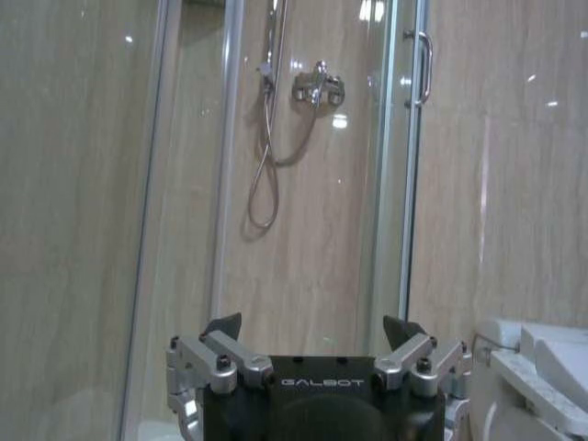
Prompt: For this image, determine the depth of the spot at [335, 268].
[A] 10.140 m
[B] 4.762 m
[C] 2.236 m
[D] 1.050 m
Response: D

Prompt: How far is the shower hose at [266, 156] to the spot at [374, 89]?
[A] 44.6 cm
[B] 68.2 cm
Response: A

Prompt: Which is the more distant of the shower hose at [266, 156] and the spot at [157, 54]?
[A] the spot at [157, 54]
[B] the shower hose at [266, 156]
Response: B

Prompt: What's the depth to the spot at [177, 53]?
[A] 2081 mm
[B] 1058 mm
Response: B

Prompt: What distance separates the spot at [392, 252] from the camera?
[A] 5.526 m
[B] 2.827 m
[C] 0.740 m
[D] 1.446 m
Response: C

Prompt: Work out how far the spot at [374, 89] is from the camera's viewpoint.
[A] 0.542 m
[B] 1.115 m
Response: B

